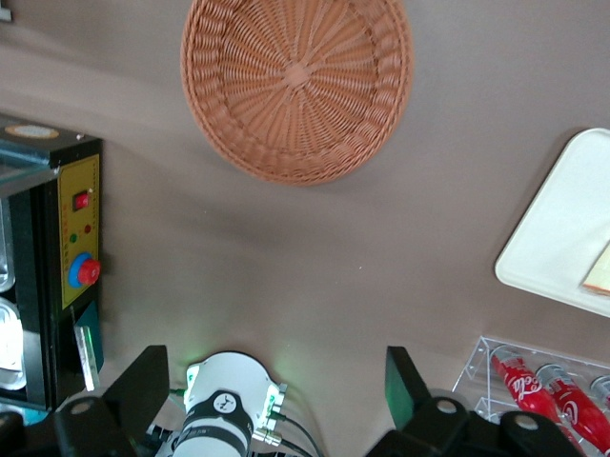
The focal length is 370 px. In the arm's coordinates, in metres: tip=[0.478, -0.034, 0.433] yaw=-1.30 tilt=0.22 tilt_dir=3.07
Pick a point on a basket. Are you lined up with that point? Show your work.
Basket: pixel (297, 86)
Where the gripper would land: (317, 169)
Error right in the image ≈ -0.029 m
Error up in the image ≈ 0.111 m
Image right, in the arm's axes = (cos(yaw), sin(yaw)) = (cos(-1.30), sin(-1.30)) = (0.267, -0.964)
Image up, in the arm's axes = (-sin(yaw), cos(yaw)) = (0.964, 0.267)
Move = error right × image right + error up × image up = -0.029 × (0.267, -0.964) + 0.111 × (0.964, 0.267) = (0.099, 0.058) m
Target = tip + move = (0.478, -0.034) + (0.099, 0.058) = (0.577, 0.024) m
Length of the move = √(0.099² + 0.058²) = 0.115 m
Lined up (within 0.02 m)? 0.115 ≥ 0.02, so no
